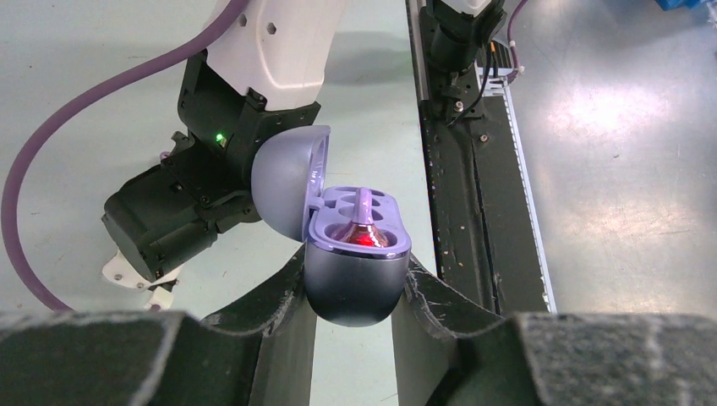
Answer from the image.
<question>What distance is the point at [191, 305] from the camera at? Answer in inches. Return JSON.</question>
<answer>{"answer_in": 15.5}</answer>
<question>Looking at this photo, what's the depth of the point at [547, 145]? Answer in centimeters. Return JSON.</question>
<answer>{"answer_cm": 49.2}</answer>
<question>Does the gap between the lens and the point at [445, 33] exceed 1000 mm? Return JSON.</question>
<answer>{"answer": false}</answer>
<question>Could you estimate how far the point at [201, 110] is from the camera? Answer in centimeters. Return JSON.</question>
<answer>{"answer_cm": 23.2}</answer>
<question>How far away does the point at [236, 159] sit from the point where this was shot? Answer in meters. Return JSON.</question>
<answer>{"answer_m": 0.232}</answer>
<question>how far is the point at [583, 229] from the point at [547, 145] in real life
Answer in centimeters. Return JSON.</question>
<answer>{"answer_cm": 12.1}</answer>
